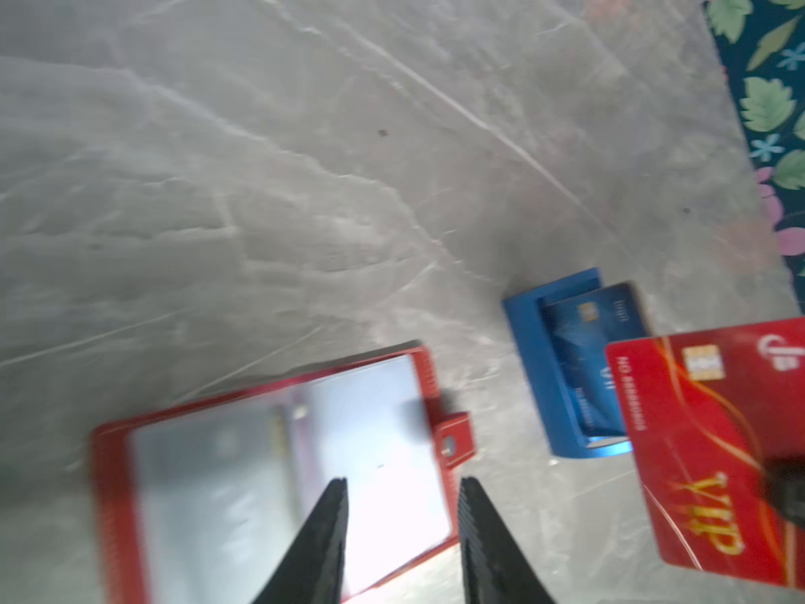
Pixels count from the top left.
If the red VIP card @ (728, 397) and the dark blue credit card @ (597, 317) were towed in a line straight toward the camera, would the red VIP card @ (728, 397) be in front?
yes
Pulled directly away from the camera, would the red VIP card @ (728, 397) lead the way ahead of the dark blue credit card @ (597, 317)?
no
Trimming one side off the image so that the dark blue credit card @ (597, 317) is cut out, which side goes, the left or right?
right
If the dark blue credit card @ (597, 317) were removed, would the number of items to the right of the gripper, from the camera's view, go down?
yes
